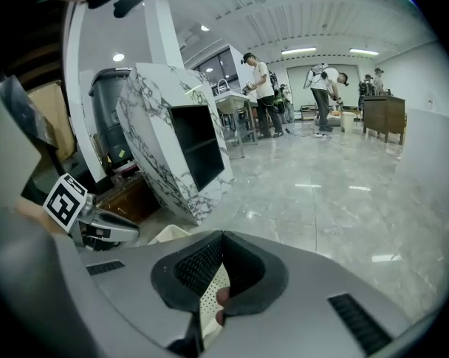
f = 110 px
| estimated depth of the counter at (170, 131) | 16.3 in |
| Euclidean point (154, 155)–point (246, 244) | 20.7 in |
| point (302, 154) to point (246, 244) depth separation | 40.3 in |
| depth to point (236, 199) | 28.4 in |
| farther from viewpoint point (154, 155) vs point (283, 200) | Point (283, 200) |
